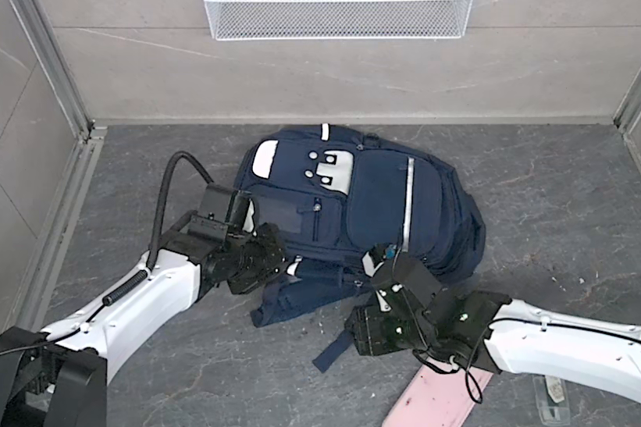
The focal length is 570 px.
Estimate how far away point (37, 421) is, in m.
0.462
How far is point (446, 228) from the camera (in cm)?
98.8
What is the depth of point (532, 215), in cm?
109.0
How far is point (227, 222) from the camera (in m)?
0.713
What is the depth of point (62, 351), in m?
0.466
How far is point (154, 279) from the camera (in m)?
0.577
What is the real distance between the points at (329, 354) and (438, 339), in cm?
30.4
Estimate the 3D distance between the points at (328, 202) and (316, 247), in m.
0.117
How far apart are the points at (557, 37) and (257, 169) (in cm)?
63.5
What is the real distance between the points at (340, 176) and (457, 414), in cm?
44.4
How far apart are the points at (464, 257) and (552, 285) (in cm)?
18.2
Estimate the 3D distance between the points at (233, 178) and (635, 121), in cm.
88.0
